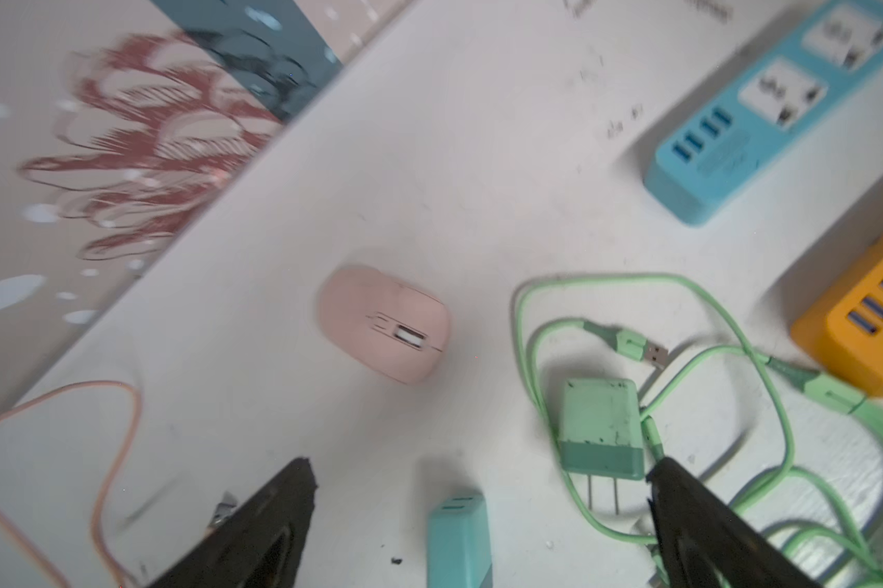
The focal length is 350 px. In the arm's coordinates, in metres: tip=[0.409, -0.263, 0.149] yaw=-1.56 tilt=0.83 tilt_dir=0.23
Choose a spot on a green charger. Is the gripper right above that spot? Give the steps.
Green charger: pixel (601, 429)
Going straight down, the gripper lands at: (530, 433)
Gap right in the image ≈ 0.041 m
Gap up in the image ≈ 0.005 m
Image right, in the arm's axes = (cos(yaw), sin(yaw)) = (cos(-1.56), sin(-1.56)) = (0.011, -1.000)
Image up, in the arm's axes = (-sin(yaw), cos(yaw)) = (1.000, 0.011)
Move = gap right × image right + gap up × image up = 0.041 × (0.011, -1.000) + 0.005 × (1.000, 0.011) = (0.005, -0.041) m
New position = tip + move = (0.409, -0.263) + (0.005, -0.041) = (0.414, -0.304) m
Distance to move = √(0.005² + (-0.041)²) = 0.041 m
Lined up (within 0.02 m)? 0.041 ≥ 0.02, so no
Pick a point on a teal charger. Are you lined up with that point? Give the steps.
Teal charger: pixel (458, 543)
Going straight down, the gripper lands at: (530, 433)
Gap right in the image ≈ -0.035 m
Gap up in the image ≈ -0.047 m
Image right, in the arm's axes = (cos(yaw), sin(yaw)) = (cos(-1.56), sin(-1.56)) = (0.011, -1.000)
Image up, in the arm's axes = (-sin(yaw), cos(yaw)) = (1.000, 0.011)
Move = gap right × image right + gap up × image up = -0.035 × (0.011, -1.000) + (-0.047) × (1.000, 0.011) = (-0.047, 0.034) m
New position = tip + move = (0.409, -0.263) + (-0.047, 0.034) = (0.362, -0.229) m
Distance to move = √((-0.047)² + 0.034²) = 0.058 m
Lined up (within 0.02 m)? 0.058 ≥ 0.02, so no
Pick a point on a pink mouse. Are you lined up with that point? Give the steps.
Pink mouse: pixel (382, 324)
Going straight down, the gripper lands at: (530, 433)
Gap right in the image ≈ -0.088 m
Gap up in the image ≈ 0.062 m
Image right, in the arm's axes = (cos(yaw), sin(yaw)) = (cos(-1.56), sin(-1.56)) = (0.011, -1.000)
Image up, in the arm's axes = (-sin(yaw), cos(yaw)) = (1.000, 0.011)
Move = gap right × image right + gap up × image up = -0.088 × (0.011, -1.000) + 0.062 × (1.000, 0.011) = (0.061, 0.089) m
New position = tip + move = (0.409, -0.263) + (0.061, 0.089) = (0.470, -0.174) m
Distance to move = √(0.061² + 0.089²) = 0.108 m
Lined up (within 0.02 m)? 0.108 ≥ 0.02, so no
